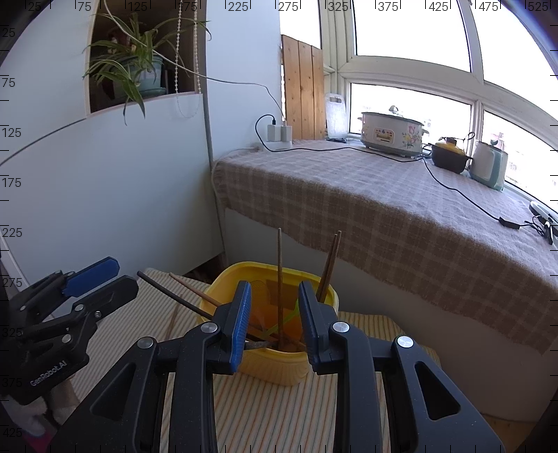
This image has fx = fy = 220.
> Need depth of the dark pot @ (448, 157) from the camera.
I'd say 53.8 centimetres.
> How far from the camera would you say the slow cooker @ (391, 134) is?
Looks like 59.9 centimetres.
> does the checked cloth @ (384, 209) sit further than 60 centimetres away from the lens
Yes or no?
No
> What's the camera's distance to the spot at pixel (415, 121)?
Depth: 55.1 centimetres.
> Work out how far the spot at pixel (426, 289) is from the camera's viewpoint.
Roughly 27.6 centimetres.
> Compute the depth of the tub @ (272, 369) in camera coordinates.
Somewhere near 19.9 centimetres.
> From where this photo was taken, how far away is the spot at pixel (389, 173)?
It's roughly 43.2 centimetres from the lens.
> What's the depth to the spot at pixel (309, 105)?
73.9 centimetres.
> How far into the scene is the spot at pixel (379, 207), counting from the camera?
Roughly 29.6 centimetres.
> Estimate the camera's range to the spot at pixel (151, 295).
That's 38.3 centimetres.
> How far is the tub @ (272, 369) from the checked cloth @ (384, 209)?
About 26.4 centimetres.
